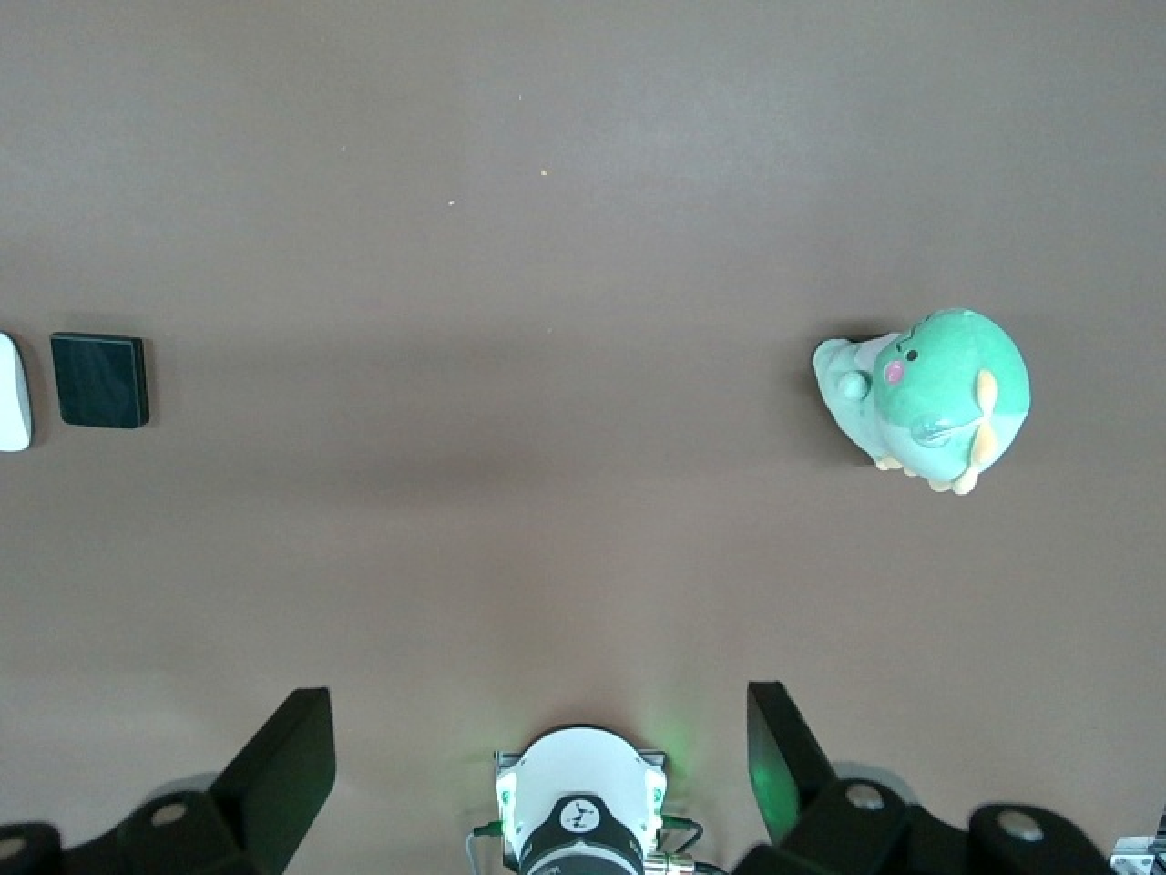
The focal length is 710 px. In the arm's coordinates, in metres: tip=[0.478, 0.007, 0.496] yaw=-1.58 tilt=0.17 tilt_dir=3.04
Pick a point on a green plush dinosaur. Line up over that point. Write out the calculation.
Green plush dinosaur: at (931, 396)
Where the gripper would land: (577, 350)
Gap right in the picture: about 0.247 m
Gap up in the picture: about -0.007 m
Picture right, in the arm's axes = (cos(yaw), sin(yaw)) = (cos(-1.58), sin(-1.58)) = (-0.009, -1.000)
Picture up, in the arm's axes = (-sin(yaw), cos(yaw)) = (1.000, -0.009)
Move = gap right * picture right + gap up * picture up = 0.247 * (-0.009, -1.000) + (-0.007) * (1.000, -0.009) = (-0.009, -0.247) m
Goal = tip + move = (0.478, 0.007) + (-0.009, -0.247) = (0.469, -0.240) m
Distance to move = sqrt((-0.009)^2 + (-0.247)^2) = 0.247 m
Lined up before moving (within 0.02 m)? 0.247 >= 0.02, so no
